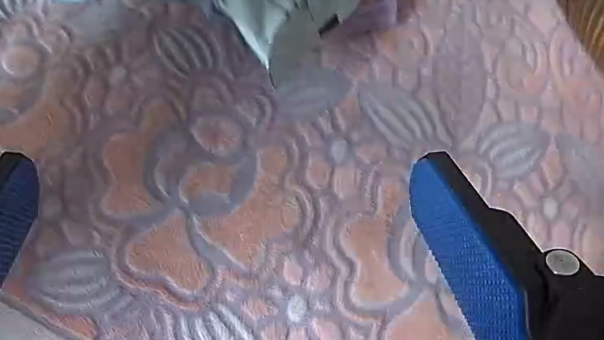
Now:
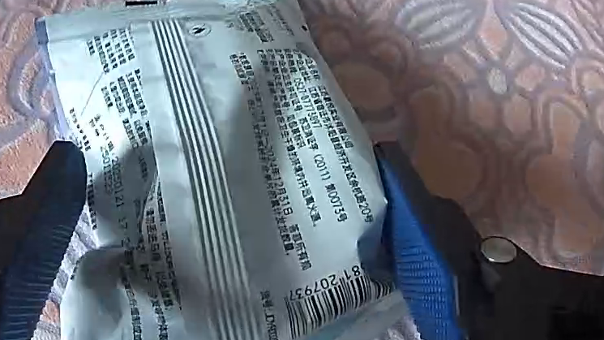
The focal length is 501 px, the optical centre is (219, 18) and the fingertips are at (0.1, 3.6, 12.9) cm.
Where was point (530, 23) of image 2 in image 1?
[581, 158]
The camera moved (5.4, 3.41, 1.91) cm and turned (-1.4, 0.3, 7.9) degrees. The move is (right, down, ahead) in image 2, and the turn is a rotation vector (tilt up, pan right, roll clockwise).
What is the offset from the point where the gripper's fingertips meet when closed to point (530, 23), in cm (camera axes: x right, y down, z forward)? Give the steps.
Match in image 1: (581, 158)
Lens distortion: too large to triangulate
Depth by eye ≈ 15.9 cm
Right of the camera ≈ 11.5 cm
Down from the camera ≈ 0.2 cm
From the fingertips = (right, down, depth) - fingertips = (11.5, 0.2, 15.9) - (0.1, 3.6, 12.9) = (11.4, -3.4, 3.0) cm
Between the fingers? no
